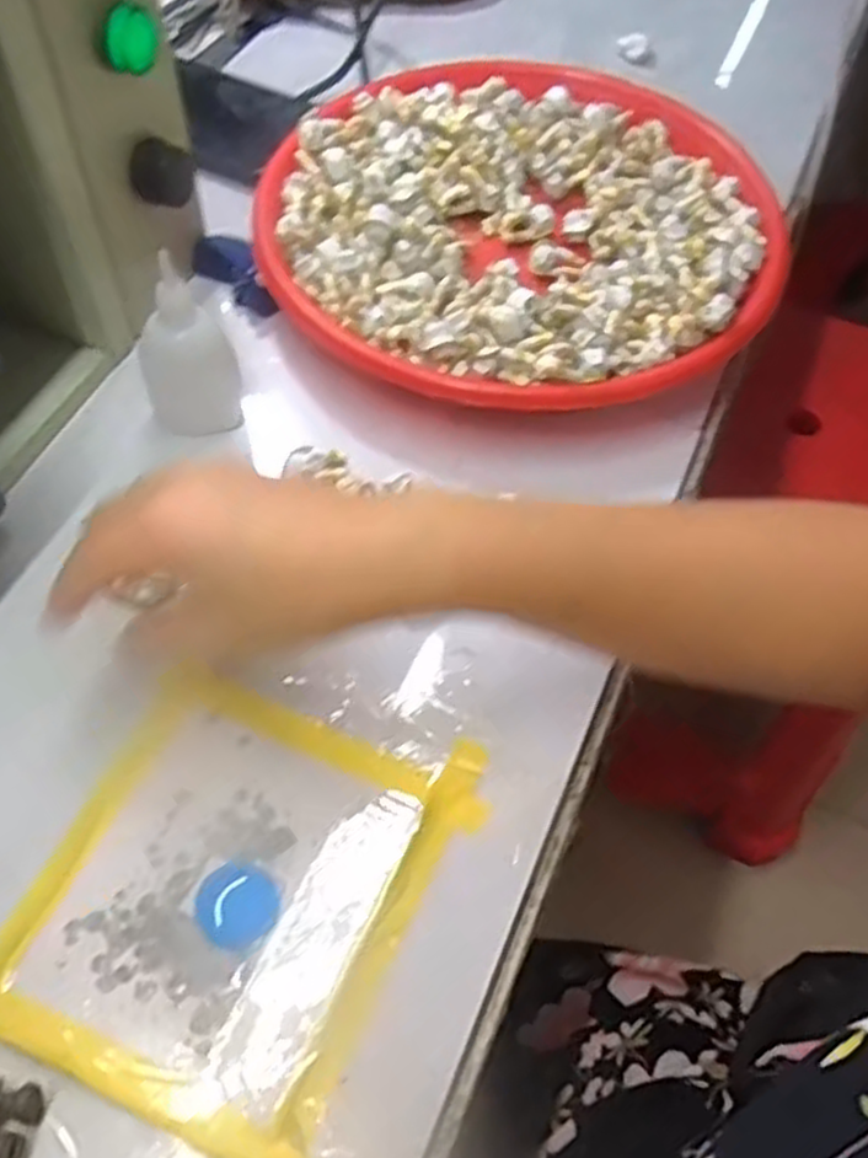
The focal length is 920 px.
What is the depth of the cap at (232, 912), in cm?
34.3
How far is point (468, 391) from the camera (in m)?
0.508
